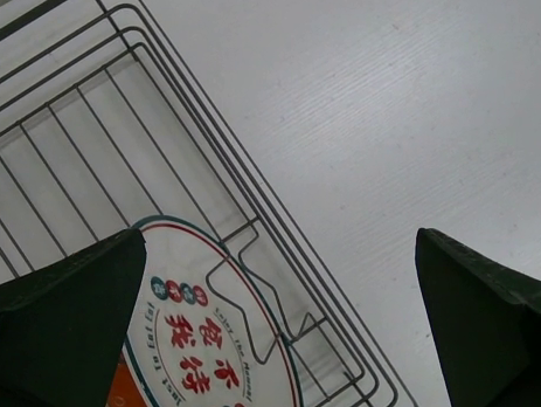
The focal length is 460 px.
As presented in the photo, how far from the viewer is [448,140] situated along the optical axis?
0.432 metres

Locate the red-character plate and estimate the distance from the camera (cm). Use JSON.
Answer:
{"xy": [209, 358], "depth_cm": 33.0}

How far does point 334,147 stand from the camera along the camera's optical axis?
433mm

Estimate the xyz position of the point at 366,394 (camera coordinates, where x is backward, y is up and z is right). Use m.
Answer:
(-0.433, -0.181, 0.091)

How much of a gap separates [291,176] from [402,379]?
220 millimetres

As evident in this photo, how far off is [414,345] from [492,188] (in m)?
0.169

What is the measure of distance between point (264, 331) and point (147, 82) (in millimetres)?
255

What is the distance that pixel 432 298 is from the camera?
13.3 cm

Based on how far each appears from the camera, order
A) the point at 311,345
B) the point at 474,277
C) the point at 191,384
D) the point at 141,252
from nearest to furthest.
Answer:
the point at 474,277 < the point at 141,252 < the point at 191,384 < the point at 311,345

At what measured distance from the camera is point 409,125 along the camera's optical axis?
17.04 inches

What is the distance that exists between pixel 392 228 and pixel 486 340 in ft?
1.120

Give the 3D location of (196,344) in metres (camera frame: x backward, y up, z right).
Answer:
(-0.326, -0.098, -0.051)

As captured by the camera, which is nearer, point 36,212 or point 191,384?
point 191,384

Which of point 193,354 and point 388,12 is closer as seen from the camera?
point 193,354

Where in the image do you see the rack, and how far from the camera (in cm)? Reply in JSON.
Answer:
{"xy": [268, 206], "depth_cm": 43.3}

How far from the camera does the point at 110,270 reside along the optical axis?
0.412ft

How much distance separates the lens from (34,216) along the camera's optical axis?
43.3cm

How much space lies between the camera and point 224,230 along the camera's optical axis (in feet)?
1.420

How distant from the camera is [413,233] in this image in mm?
433
